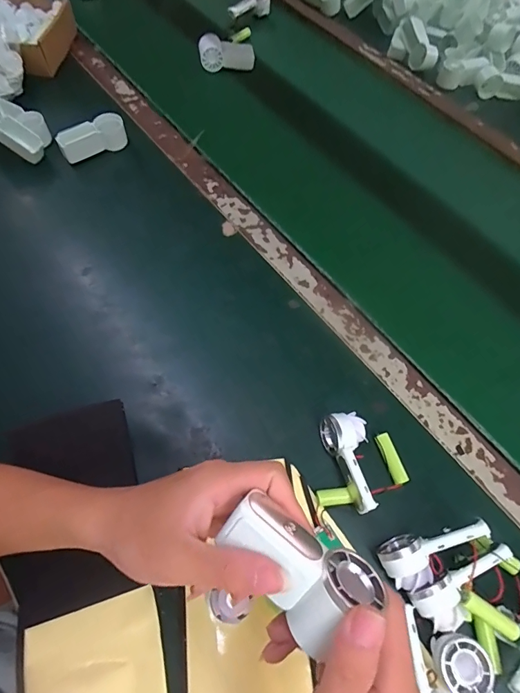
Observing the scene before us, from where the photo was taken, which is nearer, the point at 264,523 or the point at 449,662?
the point at 264,523

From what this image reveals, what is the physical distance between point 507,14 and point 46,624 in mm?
1128

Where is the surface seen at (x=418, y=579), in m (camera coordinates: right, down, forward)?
(0.134, 0.196, 0.330)

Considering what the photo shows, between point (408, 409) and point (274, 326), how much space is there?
176mm

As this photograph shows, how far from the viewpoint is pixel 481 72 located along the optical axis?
68.6cm

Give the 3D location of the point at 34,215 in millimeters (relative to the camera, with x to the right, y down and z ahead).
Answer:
(-339, -197, 589)

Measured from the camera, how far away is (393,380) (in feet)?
1.458

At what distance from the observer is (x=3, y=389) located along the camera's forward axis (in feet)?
1.389

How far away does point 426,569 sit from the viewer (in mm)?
331

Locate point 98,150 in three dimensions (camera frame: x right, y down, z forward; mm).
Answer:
(-229, -278, 555)

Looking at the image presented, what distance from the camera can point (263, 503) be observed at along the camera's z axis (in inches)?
9.54

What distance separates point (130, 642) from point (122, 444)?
173mm

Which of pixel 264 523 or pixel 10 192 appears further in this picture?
pixel 10 192

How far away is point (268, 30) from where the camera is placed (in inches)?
30.62

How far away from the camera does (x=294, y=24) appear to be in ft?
2.603

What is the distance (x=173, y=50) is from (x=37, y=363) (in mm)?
748

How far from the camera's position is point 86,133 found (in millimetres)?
536

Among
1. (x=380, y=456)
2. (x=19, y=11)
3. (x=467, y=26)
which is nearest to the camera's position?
(x=380, y=456)

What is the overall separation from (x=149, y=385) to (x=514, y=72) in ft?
2.702

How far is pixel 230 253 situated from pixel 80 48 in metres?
0.491

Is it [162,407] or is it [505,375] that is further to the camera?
[505,375]

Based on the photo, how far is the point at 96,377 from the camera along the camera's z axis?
426 mm

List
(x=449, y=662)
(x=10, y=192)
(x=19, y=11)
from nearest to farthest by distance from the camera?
1. (x=449, y=662)
2. (x=10, y=192)
3. (x=19, y=11)
